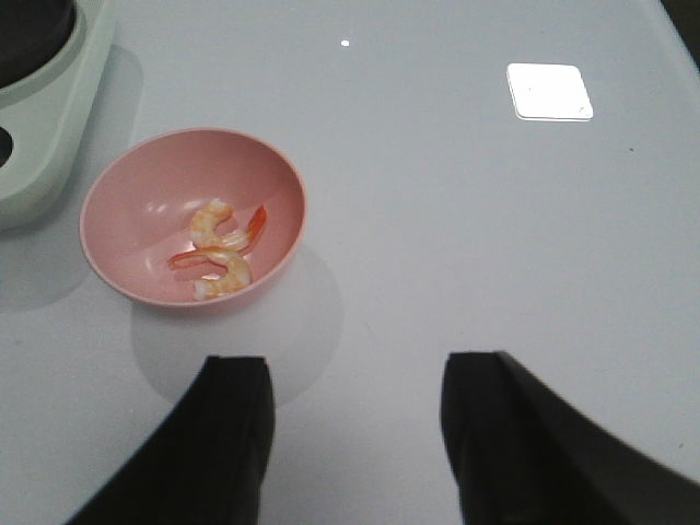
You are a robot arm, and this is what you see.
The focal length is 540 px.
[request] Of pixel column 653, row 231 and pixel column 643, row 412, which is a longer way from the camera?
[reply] pixel column 653, row 231
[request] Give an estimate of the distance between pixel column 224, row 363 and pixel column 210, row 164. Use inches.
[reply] 11.0
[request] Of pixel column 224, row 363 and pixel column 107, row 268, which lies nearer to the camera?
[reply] pixel column 224, row 363
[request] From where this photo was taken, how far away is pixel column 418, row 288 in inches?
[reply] 14.7
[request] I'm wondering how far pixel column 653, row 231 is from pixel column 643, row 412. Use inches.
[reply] 5.7
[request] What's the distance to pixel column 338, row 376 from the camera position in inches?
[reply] 13.3
